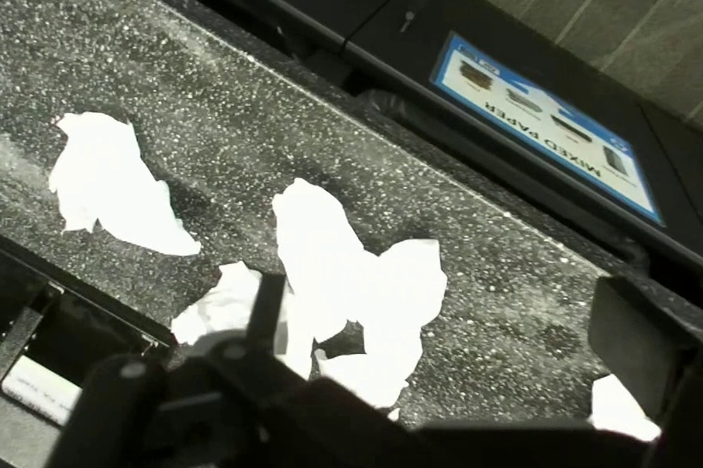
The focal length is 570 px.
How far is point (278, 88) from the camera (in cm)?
41.7
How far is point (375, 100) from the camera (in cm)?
60.3
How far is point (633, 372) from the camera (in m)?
0.134
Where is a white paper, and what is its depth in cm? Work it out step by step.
Location: (109, 191)
Opposite edges: (64, 115), (136, 244)
Size in the image = √((136 - 64)² + (244 - 115)²) = 148 px
Actual size ≈ 12.7 cm
Depth = focal length × actual size / size in the image = 570 × 12.7 / 148 = 48.9 cm
